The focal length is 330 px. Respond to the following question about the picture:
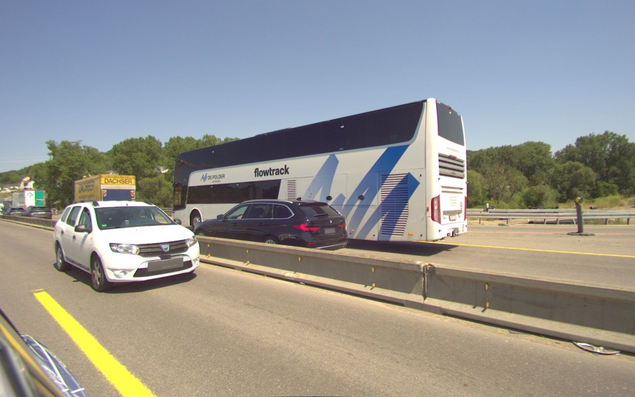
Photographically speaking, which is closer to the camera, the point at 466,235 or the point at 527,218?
the point at 466,235

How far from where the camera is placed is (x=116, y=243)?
6.60 metres

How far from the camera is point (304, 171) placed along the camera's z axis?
10.9m

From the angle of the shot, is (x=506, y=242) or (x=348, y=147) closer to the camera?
(x=348, y=147)

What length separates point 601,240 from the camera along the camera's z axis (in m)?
10.8

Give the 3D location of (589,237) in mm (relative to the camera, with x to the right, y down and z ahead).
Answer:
(10120, 1434, 12045)

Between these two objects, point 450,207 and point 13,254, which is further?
point 13,254

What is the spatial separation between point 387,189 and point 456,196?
68.3 inches

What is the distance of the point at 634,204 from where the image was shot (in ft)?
132

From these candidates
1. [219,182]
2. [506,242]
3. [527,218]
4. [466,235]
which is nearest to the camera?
[466,235]

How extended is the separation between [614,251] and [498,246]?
2.60m

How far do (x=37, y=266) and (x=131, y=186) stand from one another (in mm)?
21008

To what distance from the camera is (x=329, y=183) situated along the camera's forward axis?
10196 mm

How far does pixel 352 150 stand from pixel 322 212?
10.4ft

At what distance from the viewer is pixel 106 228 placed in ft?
22.4

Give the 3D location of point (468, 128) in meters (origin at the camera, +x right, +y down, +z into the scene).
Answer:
(4.43, -1.91, 9.40)

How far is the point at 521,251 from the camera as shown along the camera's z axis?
28.8 feet

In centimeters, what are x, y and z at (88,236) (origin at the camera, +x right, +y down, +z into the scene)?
(-434, 74, 640)

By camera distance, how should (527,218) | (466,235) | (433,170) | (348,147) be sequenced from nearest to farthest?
(433,170)
(466,235)
(348,147)
(527,218)

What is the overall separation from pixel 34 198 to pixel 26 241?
157 ft

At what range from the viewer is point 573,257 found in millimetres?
7727

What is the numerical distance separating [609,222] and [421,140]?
19.8 meters

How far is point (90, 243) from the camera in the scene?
6.58 meters
